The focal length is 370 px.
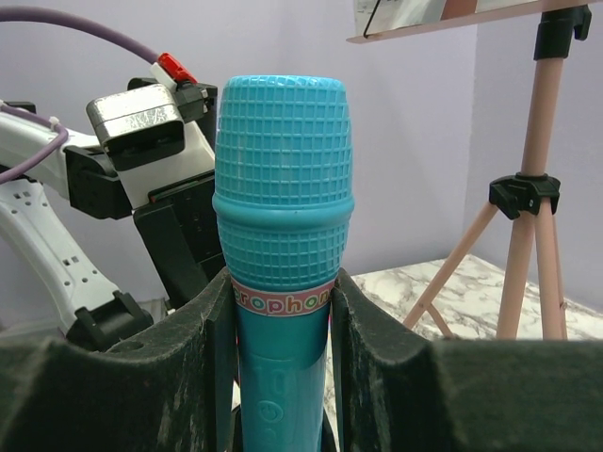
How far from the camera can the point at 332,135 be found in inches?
3.81

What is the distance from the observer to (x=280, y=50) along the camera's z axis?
0.693 metres

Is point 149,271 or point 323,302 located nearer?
point 323,302

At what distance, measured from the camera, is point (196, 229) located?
0.761 ft

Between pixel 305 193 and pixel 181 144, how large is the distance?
0.135m

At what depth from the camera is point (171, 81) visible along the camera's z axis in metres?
0.200

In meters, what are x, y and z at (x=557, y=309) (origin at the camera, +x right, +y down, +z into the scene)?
(0.208, 0.066, 0.301)

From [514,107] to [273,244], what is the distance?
851 millimetres

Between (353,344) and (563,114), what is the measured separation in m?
0.800

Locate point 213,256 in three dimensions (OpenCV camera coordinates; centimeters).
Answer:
(-6.0, 1.8, 24.3)

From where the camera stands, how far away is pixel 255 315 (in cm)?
11.4

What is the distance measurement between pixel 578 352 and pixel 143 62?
0.726 m

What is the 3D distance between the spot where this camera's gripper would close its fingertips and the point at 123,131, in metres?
0.111

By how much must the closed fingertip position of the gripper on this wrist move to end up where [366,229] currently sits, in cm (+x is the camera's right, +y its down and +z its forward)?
(14.9, -1.8, 71.2)

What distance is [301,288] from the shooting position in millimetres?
108

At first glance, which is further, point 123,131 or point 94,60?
point 94,60

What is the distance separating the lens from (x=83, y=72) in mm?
601

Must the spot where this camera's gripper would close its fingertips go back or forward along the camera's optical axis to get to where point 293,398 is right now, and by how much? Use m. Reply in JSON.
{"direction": "back", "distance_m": 0.025}

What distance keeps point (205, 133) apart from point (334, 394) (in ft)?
1.243

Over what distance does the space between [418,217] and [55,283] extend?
75.0 centimetres

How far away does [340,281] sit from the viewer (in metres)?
0.125

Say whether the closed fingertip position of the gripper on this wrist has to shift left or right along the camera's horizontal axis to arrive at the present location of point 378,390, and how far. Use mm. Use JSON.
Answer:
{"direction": "right", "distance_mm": 16}

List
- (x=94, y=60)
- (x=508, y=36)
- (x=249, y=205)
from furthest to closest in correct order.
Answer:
1. (x=508, y=36)
2. (x=94, y=60)
3. (x=249, y=205)

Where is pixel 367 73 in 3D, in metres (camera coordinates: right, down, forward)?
(0.132, -0.321, 0.763)

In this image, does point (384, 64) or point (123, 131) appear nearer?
point (123, 131)

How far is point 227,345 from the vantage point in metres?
0.104

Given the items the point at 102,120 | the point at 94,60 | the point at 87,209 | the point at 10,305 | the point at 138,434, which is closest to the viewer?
the point at 138,434
